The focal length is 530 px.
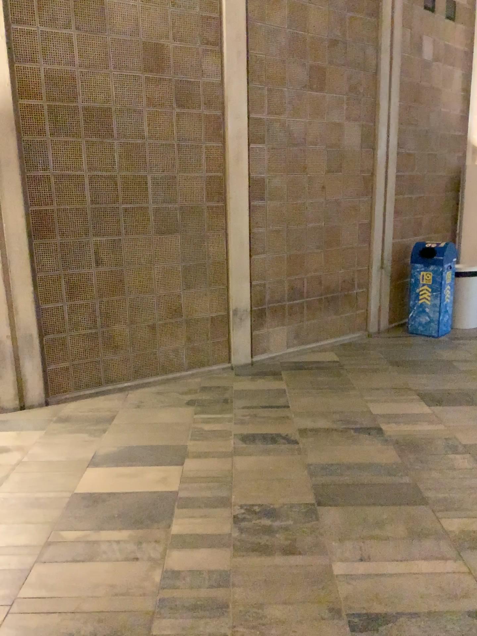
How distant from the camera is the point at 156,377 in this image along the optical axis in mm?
4754

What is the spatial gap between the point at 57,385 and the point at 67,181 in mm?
1644

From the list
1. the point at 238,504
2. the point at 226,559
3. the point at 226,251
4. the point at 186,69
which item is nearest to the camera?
the point at 226,559

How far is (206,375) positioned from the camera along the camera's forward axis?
4.86 metres

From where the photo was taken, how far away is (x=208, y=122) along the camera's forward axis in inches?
179

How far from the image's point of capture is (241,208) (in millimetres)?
4824

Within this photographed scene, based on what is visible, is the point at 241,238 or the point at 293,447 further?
the point at 241,238

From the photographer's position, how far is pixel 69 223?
4.14 meters

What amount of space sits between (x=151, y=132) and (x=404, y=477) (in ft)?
10.5

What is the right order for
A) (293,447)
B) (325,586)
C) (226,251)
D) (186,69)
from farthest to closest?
(226,251), (186,69), (293,447), (325,586)

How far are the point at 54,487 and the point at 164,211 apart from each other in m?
2.40

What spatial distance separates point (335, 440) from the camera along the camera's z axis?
3572mm

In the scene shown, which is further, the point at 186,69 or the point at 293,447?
the point at 186,69

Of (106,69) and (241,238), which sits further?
(241,238)

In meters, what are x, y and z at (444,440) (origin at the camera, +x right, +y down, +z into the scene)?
(1.38, 0.86, 3.51)

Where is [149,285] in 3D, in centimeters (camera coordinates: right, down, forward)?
(-77, -22, 456)

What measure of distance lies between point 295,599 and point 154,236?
3105mm

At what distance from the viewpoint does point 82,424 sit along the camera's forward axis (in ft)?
12.8

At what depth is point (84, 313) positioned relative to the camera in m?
4.33

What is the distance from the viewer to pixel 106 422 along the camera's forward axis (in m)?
3.92

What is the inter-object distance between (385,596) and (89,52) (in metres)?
4.00

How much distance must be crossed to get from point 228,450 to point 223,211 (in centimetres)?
224

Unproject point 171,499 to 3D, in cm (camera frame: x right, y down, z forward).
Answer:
(-37, 104, 292)
